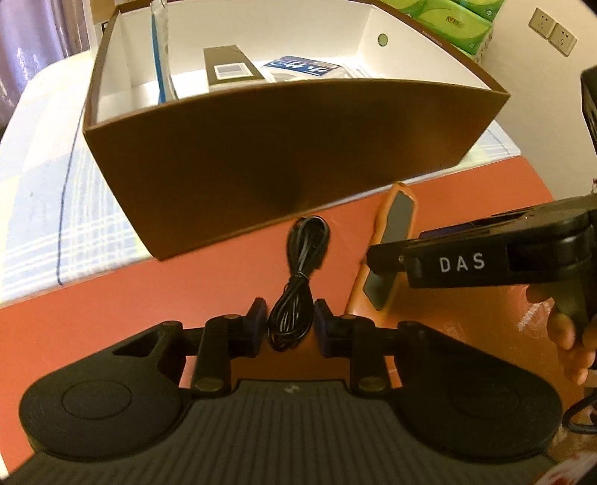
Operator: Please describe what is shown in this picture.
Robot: A gripper is positioned over a table holding a bundled cable, a slender orange and grey object and a large open box with several items inside, while a hand holds another device marked "DAS" at the right.
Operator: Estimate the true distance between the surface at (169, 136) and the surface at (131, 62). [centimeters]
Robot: 25.0 centimetres
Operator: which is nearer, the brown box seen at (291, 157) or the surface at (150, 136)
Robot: the surface at (150, 136)
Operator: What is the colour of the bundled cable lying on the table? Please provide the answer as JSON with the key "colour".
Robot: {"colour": "black"}
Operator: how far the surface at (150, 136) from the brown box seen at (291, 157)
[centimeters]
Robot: 7.8 centimetres
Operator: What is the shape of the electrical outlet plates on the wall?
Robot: The outlet plates are square.
